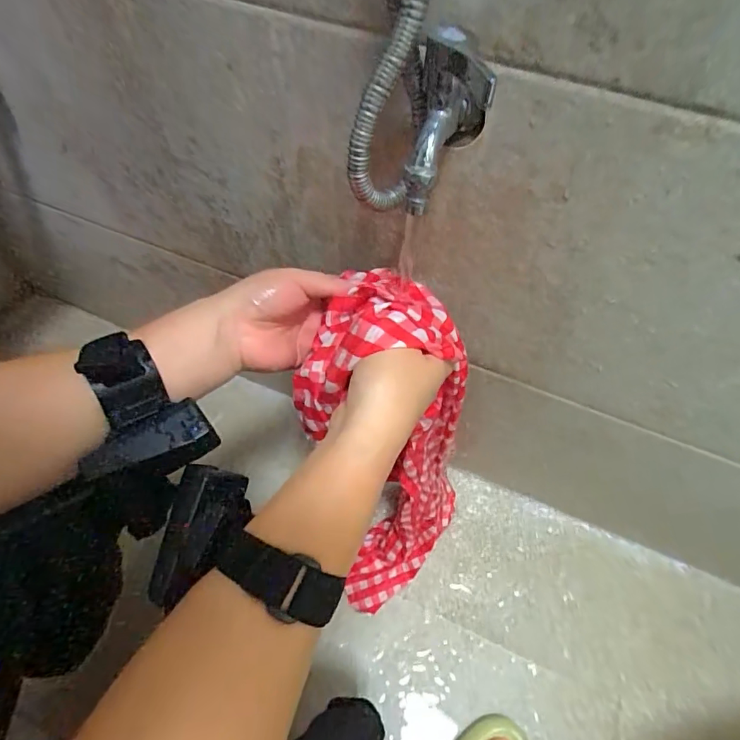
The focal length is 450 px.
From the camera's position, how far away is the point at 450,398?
16.03 inches

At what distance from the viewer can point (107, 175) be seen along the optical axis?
55.6 cm

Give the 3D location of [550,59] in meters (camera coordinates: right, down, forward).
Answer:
(0.103, -0.177, 0.241)

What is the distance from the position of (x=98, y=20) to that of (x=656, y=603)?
0.902 meters

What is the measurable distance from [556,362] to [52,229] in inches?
29.02

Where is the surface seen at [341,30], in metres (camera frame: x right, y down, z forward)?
(-0.018, -0.225, 0.293)

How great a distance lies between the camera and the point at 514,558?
25.94 inches

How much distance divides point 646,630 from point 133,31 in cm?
87.0

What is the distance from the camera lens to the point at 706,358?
338 mm

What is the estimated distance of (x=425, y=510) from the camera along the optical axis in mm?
541

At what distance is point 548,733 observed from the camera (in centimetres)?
54.8

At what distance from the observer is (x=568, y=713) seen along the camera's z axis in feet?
1.828

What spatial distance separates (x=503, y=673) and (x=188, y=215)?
68.9 centimetres

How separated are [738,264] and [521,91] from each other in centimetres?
18.2

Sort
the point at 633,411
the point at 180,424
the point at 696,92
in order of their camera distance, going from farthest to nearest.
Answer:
the point at 633,411, the point at 180,424, the point at 696,92

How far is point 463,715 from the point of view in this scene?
56.3cm

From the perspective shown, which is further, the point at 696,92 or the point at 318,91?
the point at 318,91

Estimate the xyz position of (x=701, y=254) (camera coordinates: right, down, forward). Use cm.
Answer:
(22.3, -7.8, 28.2)

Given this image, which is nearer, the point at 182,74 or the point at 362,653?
the point at 182,74

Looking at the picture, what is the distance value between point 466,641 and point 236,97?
2.213ft

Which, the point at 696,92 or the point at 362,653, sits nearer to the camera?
the point at 696,92

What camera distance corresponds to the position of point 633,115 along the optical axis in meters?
0.240

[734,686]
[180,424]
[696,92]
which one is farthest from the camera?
[734,686]
